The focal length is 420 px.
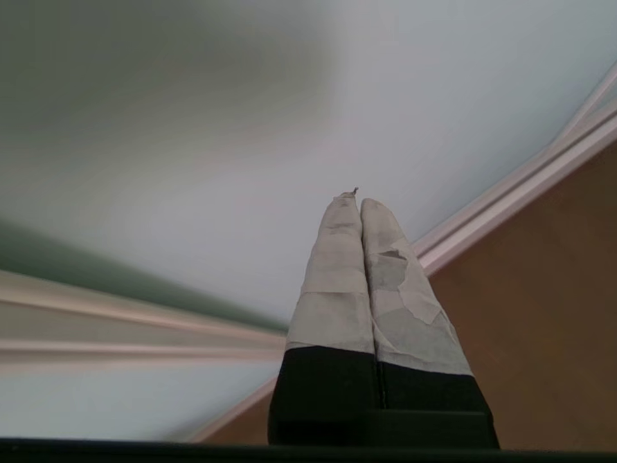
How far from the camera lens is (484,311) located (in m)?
0.798

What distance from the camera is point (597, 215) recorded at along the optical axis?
2.720 ft

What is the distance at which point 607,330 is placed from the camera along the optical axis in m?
0.771

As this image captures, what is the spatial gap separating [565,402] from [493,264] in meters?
0.279

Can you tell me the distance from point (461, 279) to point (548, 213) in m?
0.233

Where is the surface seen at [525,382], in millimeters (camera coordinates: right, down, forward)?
(407, 282, 757)

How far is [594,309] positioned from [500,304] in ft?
0.588

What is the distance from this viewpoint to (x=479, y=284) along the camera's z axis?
81.3cm

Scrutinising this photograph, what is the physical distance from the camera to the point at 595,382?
745mm

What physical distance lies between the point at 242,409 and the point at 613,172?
0.898 m

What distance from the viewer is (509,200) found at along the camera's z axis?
31.73 inches

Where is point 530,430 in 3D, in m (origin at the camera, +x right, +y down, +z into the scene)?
(0.403, 0.361, 0.732)

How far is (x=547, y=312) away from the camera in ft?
2.589

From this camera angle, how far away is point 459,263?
0.829 m

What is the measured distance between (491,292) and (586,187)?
311 millimetres

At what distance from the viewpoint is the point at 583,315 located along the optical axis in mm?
782

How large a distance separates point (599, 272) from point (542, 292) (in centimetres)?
12.4

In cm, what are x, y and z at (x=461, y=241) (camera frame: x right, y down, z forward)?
(29.2, 1.8, 77.8)
